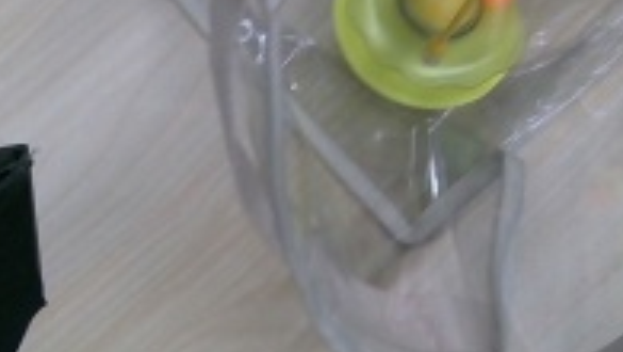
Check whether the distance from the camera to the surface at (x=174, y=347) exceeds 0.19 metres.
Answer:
Yes
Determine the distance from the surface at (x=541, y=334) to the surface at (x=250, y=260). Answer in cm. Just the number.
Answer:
14.8
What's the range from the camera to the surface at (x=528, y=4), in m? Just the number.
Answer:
0.364
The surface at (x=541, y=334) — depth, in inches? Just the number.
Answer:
13.8
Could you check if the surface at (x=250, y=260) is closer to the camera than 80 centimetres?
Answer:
Yes
